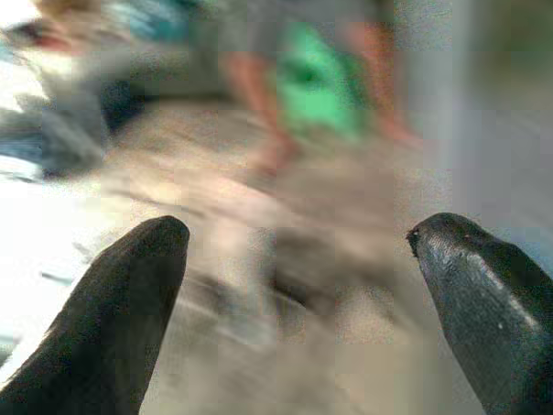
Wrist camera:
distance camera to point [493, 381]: 0.071 m
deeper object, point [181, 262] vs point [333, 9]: point [333, 9]
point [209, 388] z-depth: 0.918 m
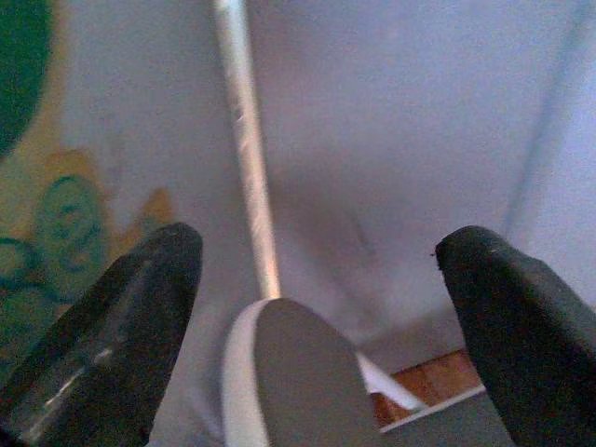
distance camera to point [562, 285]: 0.069 m
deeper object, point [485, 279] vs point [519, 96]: point [519, 96]
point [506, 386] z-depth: 0.072 m
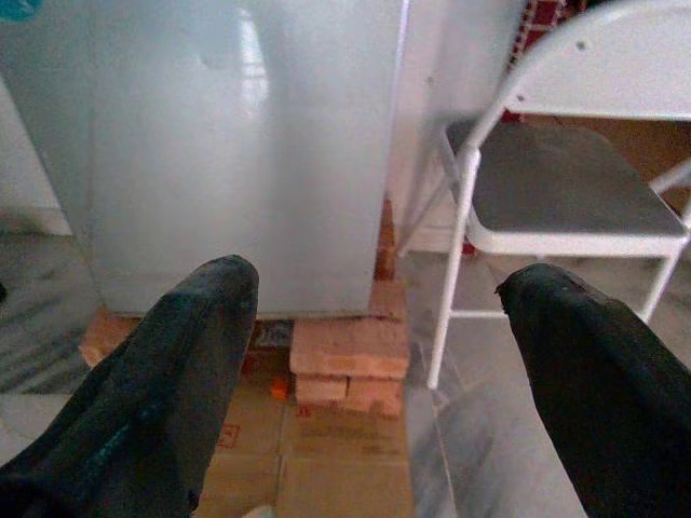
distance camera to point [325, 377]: 0.773 m
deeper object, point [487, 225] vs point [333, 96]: point [487, 225]
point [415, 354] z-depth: 0.965 m
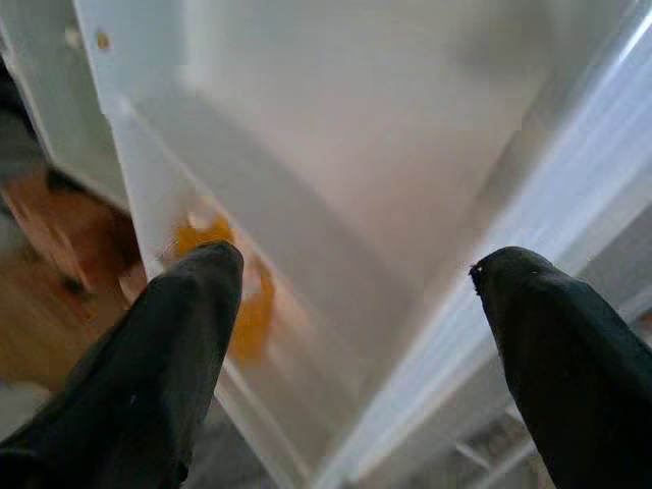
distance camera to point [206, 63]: 0.351 m
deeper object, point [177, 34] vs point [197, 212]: point [197, 212]
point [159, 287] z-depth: 0.074 m
